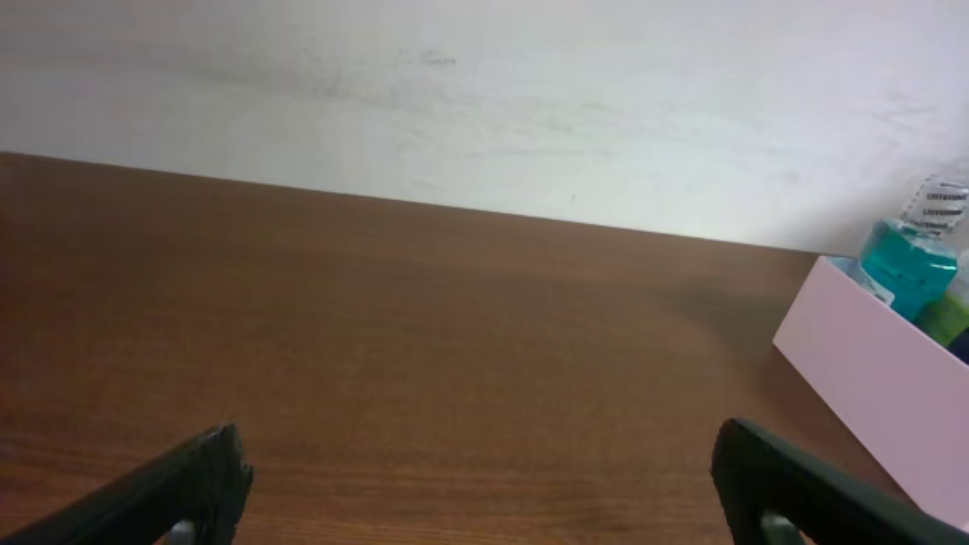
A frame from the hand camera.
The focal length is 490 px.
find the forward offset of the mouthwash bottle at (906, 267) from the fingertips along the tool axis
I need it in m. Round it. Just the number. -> 0.24
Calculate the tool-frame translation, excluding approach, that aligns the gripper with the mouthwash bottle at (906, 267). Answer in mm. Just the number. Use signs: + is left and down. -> -299, 76
